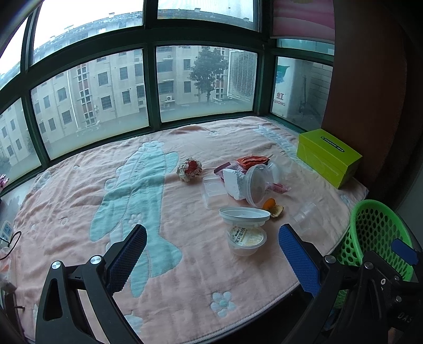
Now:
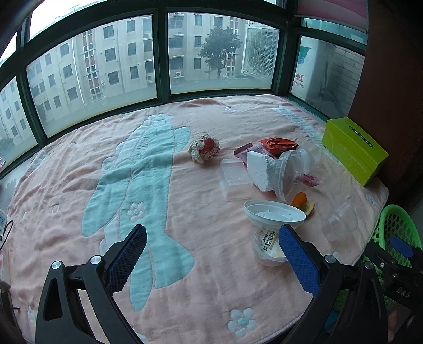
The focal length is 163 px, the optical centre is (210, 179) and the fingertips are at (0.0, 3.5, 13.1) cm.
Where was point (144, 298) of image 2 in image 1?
[142, 286]
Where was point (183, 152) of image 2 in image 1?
[172, 173]
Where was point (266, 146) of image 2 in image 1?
[240, 163]
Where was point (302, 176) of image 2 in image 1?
[272, 185]
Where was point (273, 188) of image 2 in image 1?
[245, 196]
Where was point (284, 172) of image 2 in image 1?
[251, 183]
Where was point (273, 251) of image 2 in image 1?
[243, 243]
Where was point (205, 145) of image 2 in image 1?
[189, 166]
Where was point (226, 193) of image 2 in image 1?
[207, 203]
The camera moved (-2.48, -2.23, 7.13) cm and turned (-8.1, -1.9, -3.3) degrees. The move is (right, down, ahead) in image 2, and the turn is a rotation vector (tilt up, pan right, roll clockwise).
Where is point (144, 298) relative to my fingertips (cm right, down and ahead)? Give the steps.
Same point in image 1: (142, 286)
Lens distortion: too large to triangulate
Depth ≈ 15.9 cm
Right of the camera ≈ -8.7 cm
Down from the camera ≈ 15.6 cm
From the fingertips = (right, down, depth) − fingertips = (-8.7, 15.6, 15.9) − (0.0, 3.5, 13.1) = (-8.7, 12.1, 2.8) cm
Would closing now pinch that exact spot? no
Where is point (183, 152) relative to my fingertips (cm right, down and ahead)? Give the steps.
Same point in image 1: (172, 173)
Lens distortion: small
Without the rotation = (172, 173) rotated by (8.1, 1.9, 3.3) degrees = (178, 148)
Shift in x = 178 − 183 = -5 px, too small to triangulate
Depth ≈ 36.0 cm
Right of the camera ≈ -6.2 cm
Down from the camera ≈ -6.2 cm
From the fingertips = (right, down, depth) − fingertips = (-6.2, -6.2, 36.0) − (0.0, 3.5, 13.1) = (-6.2, -9.7, 22.9) cm
Would closing now pinch that exact spot? no
